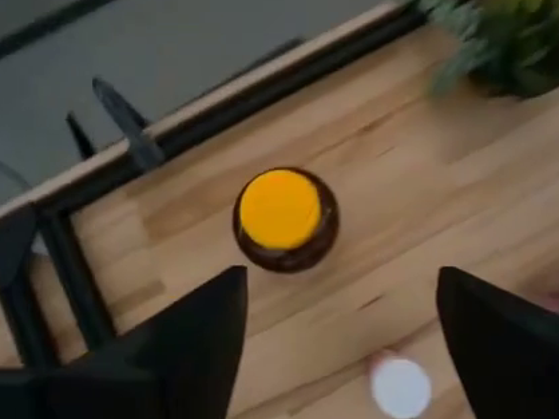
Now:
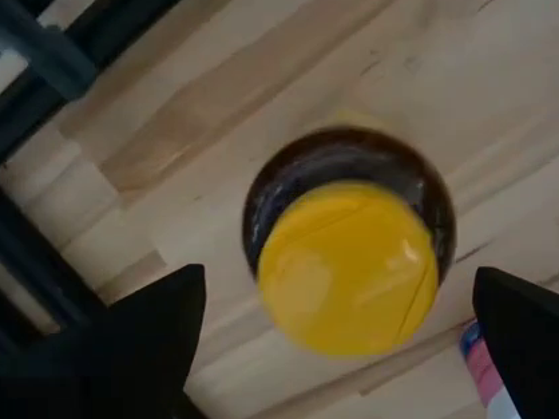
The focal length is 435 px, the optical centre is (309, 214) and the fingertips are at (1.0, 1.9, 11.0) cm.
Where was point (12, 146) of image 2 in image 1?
[93, 199]
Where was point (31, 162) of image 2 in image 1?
[98, 211]
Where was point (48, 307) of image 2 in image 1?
[75, 306]
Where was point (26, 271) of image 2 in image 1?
[72, 280]
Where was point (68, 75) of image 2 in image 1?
[149, 159]
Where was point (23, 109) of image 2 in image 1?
[114, 174]
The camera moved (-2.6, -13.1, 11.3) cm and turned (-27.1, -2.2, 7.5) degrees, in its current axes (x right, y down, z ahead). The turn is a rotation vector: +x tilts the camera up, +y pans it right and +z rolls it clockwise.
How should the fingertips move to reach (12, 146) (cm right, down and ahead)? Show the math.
Same point in image 1: (93, 199)
Lens distortion: small
Corrected for the turn = (93, 199) rotated by (27.1, 2.2, -7.5) degrees = (74, 8)
Shift in y = 8 - 146 = -138 px
Pixels from centre = 8 - 214 = -206 px
Depth = (focal length × move down - pixels from centre × move ahead) / shift = (435 × (-13.1) - (-206) × 11.3) / (-138) = (-5698.5 - (-2327.8)) / (-138) = -3370.7 / (-138) = 24.4 cm
Right of the camera ≈ -16.9 cm
Down from the camera ≈ -3.9 cm
Offset = (right, down, depth) - fingertips = (-16.9, -3.9, 24.4) - (1.0, 1.9, 11.0) = (-17.9, -5.8, 13.4) cm
Between the fingers? no
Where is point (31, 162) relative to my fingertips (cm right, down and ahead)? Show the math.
Same point in image 1: (98, 211)
Lens distortion: small
Corrected for the turn = (98, 211) rotated by (27.1, 2.2, -7.5) degrees = (84, 22)
Shift in y = 22 - 162 = -140 px
Pixels from centre = 22 - 214 = -192 px
Depth = (focal length × move down - pixels from centre × move ahead) / shift = (435 × (-13.1) - (-192) × 11.3) / (-140) = (-5698.5 - (-2169.6)) / (-140) = -3528.9 / (-140) = 25.2 cm
Right of the camera ≈ -16.3 cm
Down from the camera ≈ -3.0 cm
Offset = (right, down, depth) - fingertips = (-16.3, -3.0, 25.2) - (1.0, 1.9, 11.0) = (-17.3, -4.9, 14.2) cm
Between the fingers? no
